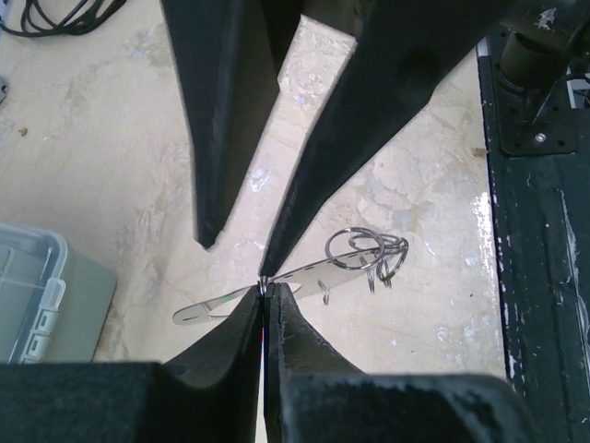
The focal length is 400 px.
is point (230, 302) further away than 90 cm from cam no
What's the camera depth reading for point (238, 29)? 7 cm
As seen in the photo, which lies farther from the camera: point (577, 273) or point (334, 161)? point (577, 273)
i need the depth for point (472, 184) 41 cm
